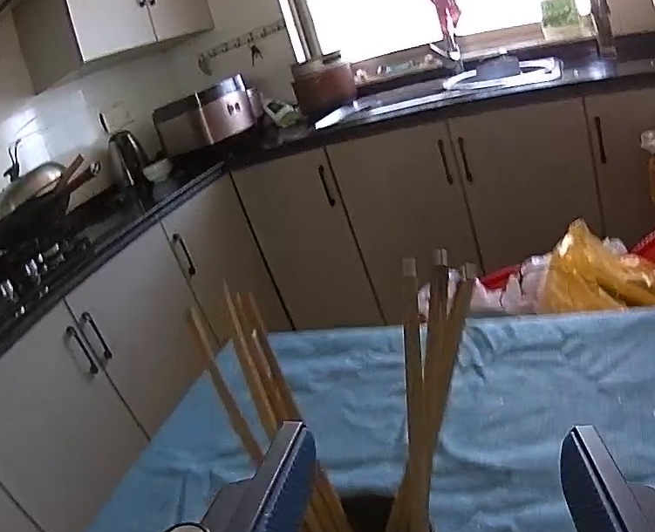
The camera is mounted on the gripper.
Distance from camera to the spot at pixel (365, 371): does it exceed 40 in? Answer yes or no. No
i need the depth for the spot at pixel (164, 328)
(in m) Looks like 1.389 m.
